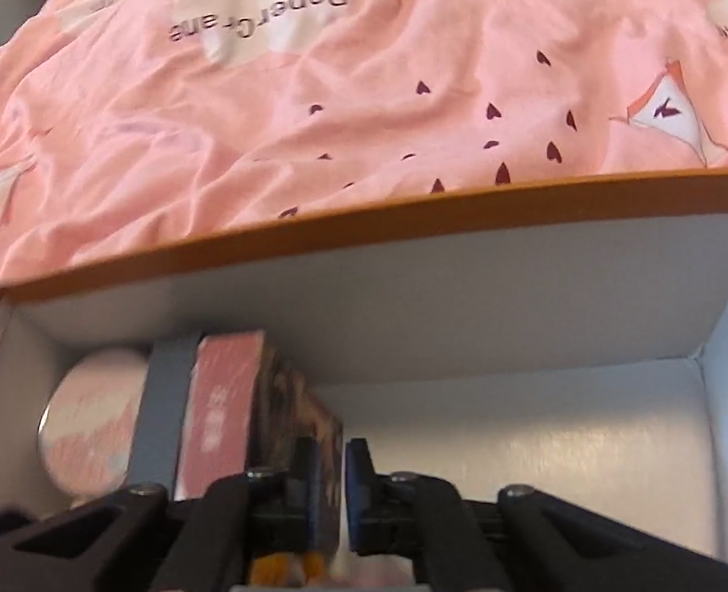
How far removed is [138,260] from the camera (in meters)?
0.168

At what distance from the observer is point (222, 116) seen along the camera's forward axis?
38.5 cm

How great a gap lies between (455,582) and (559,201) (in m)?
0.102

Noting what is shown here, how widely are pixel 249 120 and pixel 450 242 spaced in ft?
0.930

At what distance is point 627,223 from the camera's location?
0.136m

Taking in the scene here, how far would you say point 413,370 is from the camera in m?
0.225

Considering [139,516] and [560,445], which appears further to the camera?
[560,445]

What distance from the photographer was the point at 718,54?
1.130 ft

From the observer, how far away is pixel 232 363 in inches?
6.55

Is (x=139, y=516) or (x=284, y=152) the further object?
(x=284, y=152)

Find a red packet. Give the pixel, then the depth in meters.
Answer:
(226,408), 0.158 meters

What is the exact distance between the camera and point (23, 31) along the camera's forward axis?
550 millimetres

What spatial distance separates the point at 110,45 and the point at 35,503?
44.4 cm

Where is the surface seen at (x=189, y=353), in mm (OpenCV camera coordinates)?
(-65, 21, 190)

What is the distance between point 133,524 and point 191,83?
415 millimetres

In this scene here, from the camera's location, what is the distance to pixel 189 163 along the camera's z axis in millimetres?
333

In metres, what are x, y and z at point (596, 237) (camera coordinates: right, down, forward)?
(0.066, -0.017, 0.142)

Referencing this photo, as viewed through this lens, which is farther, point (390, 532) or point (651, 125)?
point (651, 125)
